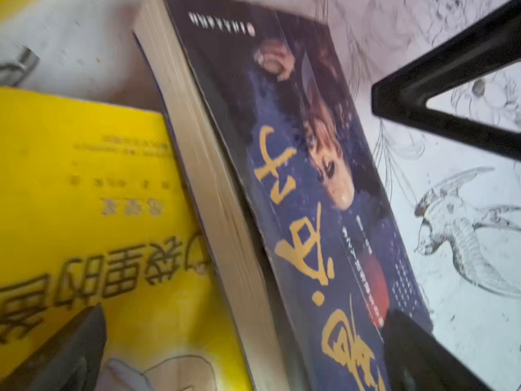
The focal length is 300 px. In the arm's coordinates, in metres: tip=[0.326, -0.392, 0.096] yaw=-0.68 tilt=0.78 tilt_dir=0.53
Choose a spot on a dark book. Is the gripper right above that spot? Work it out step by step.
Dark book: pixel (318, 179)
Going straight down, the gripper lands at: (210, 305)
Error right in the image ≈ 0.058 m
Error up in the image ≈ 0.054 m
Image right, in the arm's axes = (cos(yaw), sin(yaw)) = (cos(-0.68), sin(-0.68)) = (0.778, -0.629)
Image up, in the arm's axes = (-sin(yaw), cos(yaw)) = (0.629, 0.778)
Move = error right × image right + error up × image up = 0.058 × (0.778, -0.629) + 0.054 × (0.629, 0.778) = (0.079, 0.006) m
Target = tip + move = (0.326, -0.392) + (0.079, 0.006) = (0.405, -0.386) m
Length of the move = √(0.079² + 0.006²) = 0.079 m
Lined up (within 0.02 m)? 0.079 ≥ 0.02, so no
